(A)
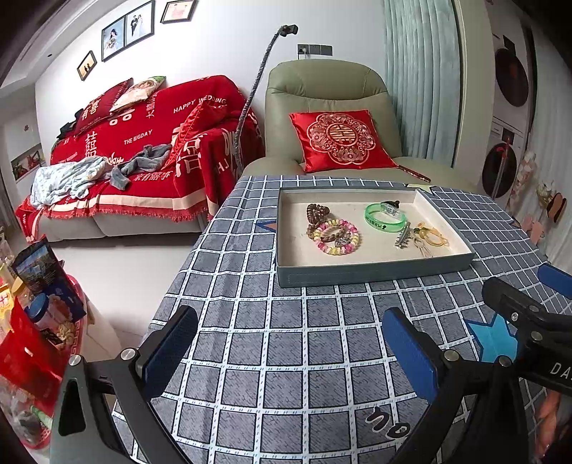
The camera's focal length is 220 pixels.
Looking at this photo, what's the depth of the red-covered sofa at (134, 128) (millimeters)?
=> About 1218 mm from the camera.
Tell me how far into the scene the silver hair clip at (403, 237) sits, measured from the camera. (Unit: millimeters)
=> Roughly 311 mm.
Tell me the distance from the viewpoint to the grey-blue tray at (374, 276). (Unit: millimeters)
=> About 253 mm from the camera.
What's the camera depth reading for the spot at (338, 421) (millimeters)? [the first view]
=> Roughly 138 mm.
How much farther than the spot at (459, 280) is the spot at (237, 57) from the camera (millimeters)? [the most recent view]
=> It's 940 mm deeper.
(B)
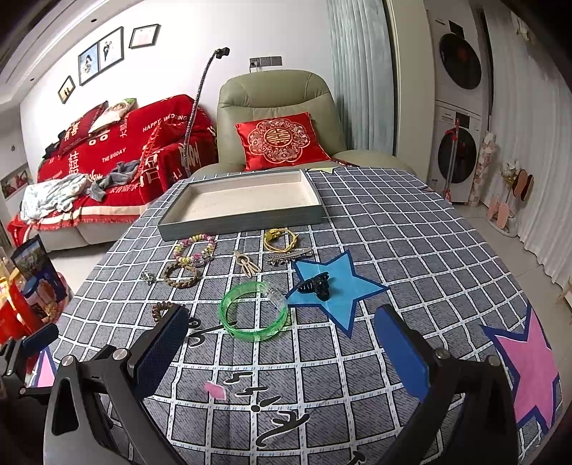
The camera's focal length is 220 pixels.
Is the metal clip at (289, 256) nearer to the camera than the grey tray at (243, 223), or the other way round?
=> The metal clip, I think.
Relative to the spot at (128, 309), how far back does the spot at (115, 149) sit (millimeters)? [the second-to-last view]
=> Around 388 mm deeper.
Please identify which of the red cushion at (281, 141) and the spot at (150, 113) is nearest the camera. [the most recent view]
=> the red cushion at (281, 141)
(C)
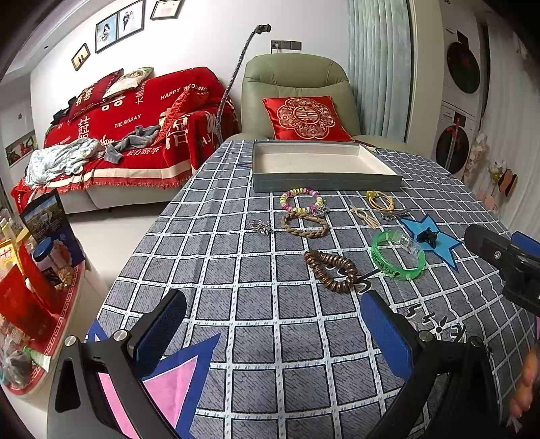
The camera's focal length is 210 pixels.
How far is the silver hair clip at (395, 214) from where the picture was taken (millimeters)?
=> Somewhere near 292 mm.
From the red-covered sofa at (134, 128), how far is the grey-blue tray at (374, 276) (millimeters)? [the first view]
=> Best guess: 1861 mm.
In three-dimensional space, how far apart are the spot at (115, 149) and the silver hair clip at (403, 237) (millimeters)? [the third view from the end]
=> roughly 1997 mm
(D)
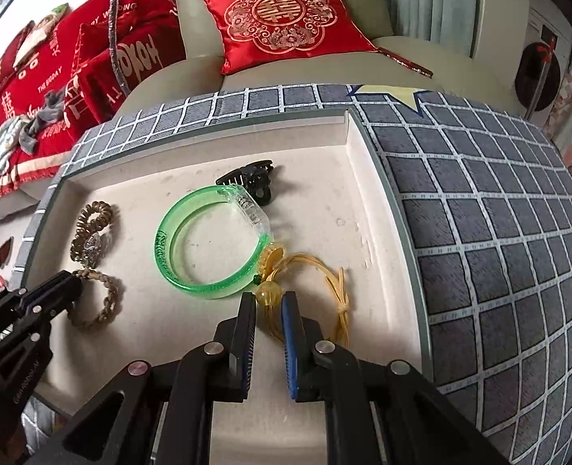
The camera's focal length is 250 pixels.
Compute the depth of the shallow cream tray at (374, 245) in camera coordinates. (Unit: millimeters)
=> About 144 mm.
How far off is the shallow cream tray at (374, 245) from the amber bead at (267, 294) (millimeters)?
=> roughly 71 mm
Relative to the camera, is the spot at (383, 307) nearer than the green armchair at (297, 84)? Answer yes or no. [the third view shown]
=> Yes
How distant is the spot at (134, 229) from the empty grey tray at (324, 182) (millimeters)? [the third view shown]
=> Best guess: 1319 mm.
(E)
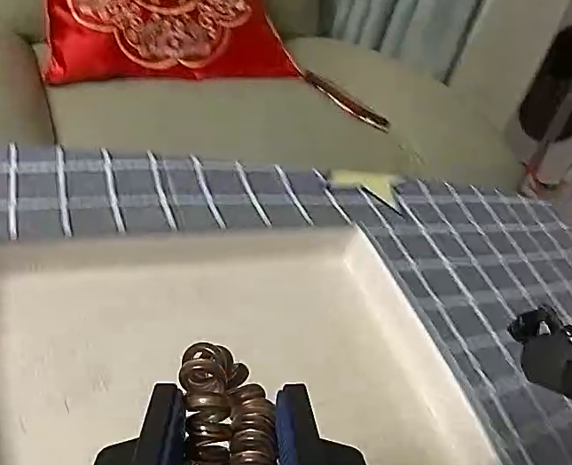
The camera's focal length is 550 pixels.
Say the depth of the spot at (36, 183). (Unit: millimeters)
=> Estimated at 396 mm.
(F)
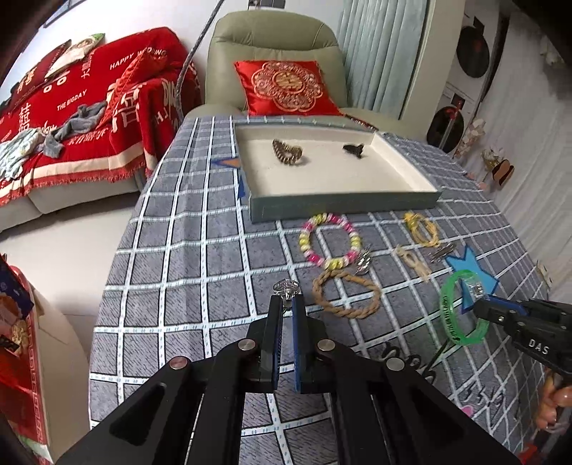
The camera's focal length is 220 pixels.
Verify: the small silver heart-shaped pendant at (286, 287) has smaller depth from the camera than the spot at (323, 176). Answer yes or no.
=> Yes
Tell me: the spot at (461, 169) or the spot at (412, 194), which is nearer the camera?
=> Should be the spot at (412, 194).
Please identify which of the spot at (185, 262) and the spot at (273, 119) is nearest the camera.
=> the spot at (185, 262)
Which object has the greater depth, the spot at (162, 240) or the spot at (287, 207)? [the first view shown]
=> The spot at (162, 240) lies farther out.
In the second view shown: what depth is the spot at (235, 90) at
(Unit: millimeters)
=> Maybe 1097 mm.
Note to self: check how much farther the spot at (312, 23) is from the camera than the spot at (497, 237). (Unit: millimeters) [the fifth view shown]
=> The gap is 630 mm.
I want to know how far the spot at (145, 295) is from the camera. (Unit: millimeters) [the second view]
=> It's 261 mm away.
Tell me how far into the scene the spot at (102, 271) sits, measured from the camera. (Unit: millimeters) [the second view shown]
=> Maybe 314 mm.
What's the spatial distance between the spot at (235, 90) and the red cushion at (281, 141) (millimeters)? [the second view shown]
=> Just about 541 mm.
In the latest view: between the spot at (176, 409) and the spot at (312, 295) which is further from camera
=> The spot at (312, 295) is the more distant one.
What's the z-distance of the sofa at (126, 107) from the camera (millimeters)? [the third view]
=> The camera is 1216 mm from the sofa at (126, 107).
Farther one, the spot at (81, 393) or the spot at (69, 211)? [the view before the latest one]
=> The farther one is the spot at (69, 211).
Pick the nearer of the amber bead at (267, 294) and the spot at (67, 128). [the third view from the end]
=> The amber bead at (267, 294) is closer to the camera.
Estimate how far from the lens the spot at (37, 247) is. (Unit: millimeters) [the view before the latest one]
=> I'd estimate 310 mm.
